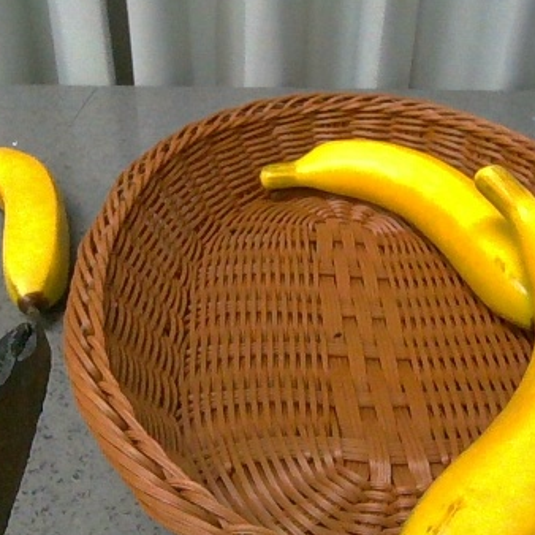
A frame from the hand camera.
Q: Would the curved yellow banana at (508, 502) survive a crop that discards the right half of the image?
A: no B: yes
A: A
Q: If the curved yellow banana at (508, 502) were slid left in the camera's view with the gripper held still, would the two get closer?
A: yes B: no
A: A
